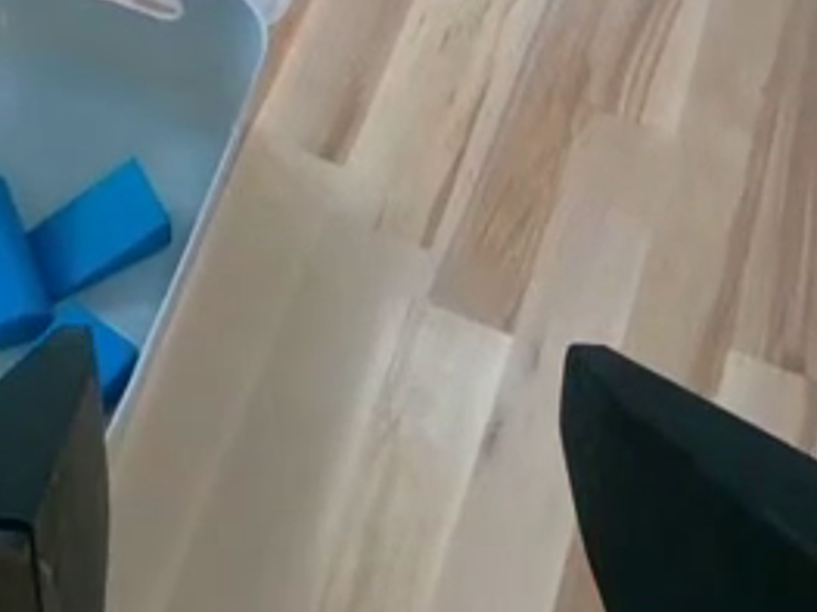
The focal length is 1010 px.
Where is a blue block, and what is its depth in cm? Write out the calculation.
Location: (107, 231)
Edges: (35, 260), (157, 199)
Span in the image = sqrt((157 - 35)**2 + (260 - 199)**2) = 136 px
Real span ~ 5.4 cm
Distance from the camera = focal length * real span / span in the image = 1010 * 5.4 / 136 = 40.1 cm
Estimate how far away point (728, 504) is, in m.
0.07
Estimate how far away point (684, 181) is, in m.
0.45
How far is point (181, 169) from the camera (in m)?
0.42
